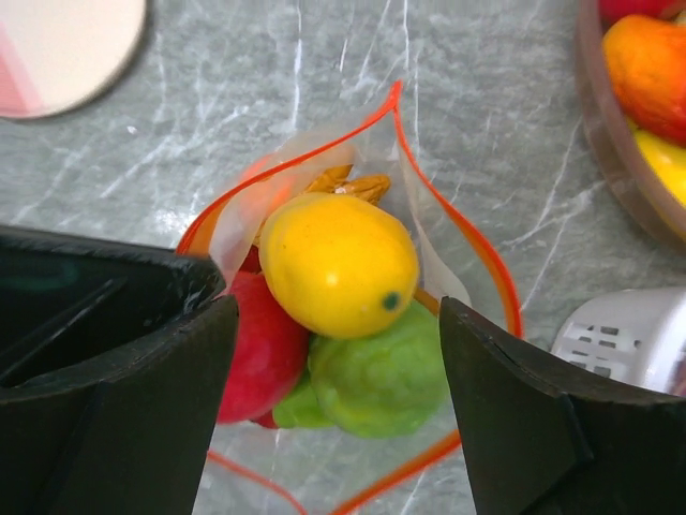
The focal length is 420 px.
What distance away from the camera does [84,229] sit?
37.5 centimetres

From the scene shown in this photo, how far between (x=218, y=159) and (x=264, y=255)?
237 millimetres

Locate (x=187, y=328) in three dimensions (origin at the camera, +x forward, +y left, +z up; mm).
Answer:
(110, 43, -19)

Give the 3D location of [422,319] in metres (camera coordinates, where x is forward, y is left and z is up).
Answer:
(0.200, -0.034, -0.030)

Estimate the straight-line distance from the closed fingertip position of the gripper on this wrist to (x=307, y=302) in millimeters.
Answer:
11

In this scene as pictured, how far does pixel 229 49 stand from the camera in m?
0.38

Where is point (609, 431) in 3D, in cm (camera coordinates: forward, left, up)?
(5.1, -3.2, -2.2)

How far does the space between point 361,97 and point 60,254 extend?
1.024 feet

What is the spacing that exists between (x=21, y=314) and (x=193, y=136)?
0.982ft

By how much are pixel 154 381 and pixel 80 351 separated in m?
0.05

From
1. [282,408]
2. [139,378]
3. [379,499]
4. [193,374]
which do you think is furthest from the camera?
[379,499]

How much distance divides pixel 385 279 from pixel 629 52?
246 mm

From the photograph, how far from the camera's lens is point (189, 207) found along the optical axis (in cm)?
37.5

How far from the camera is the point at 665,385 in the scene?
19.9 centimetres

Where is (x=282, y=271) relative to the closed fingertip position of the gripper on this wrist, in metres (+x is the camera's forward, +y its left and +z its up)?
(0.011, 0.021, 0.012)

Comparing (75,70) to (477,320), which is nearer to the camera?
(477,320)

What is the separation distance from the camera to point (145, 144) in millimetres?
379

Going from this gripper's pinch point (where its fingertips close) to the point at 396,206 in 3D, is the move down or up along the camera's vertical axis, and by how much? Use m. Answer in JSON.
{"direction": "up", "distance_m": 0.061}

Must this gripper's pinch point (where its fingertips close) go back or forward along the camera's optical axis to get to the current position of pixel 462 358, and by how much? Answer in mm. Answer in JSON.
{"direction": "back", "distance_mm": 29}

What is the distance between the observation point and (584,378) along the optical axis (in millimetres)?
80

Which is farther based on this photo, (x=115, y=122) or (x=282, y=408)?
(x=115, y=122)

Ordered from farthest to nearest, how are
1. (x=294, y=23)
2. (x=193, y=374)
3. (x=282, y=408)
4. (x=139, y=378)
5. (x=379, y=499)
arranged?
(x=294, y=23), (x=379, y=499), (x=282, y=408), (x=193, y=374), (x=139, y=378)

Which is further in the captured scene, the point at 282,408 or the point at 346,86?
the point at 346,86

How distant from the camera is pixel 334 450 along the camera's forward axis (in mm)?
358

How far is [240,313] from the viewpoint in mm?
195

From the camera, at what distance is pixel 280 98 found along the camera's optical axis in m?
0.38
